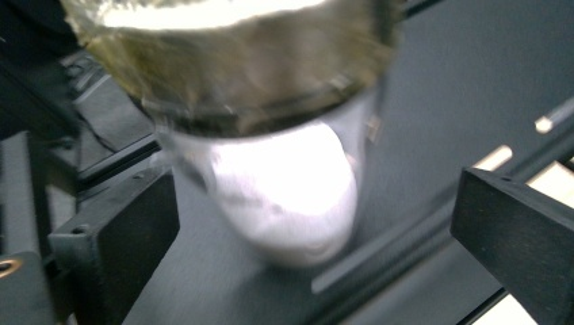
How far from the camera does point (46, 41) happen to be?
170.9 cm

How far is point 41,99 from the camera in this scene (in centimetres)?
128.2

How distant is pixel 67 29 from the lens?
1.72 m

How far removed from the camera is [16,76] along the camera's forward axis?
3.889ft

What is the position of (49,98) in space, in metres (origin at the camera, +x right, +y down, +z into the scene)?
(-1.098, -0.297, 1.349)

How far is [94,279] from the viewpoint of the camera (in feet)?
0.20

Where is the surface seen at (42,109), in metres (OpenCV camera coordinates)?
(-1.086, -0.237, 1.298)

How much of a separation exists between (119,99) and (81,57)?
1.950 feet

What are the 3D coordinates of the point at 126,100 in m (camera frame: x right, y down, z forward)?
(-0.871, -0.335, 1.595)

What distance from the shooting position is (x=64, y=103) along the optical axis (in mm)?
1486

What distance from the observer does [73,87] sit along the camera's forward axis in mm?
1725

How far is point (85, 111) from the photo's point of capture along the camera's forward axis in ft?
5.23

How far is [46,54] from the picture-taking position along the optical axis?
1662 millimetres
